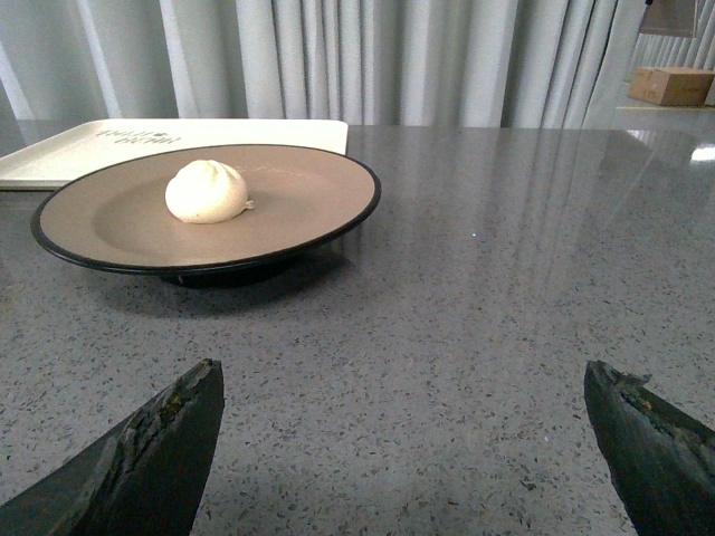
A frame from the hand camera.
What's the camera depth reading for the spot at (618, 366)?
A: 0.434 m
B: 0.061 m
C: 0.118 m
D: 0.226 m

D

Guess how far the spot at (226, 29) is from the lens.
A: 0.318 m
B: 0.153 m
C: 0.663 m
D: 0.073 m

C

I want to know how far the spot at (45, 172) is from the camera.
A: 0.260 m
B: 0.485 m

B

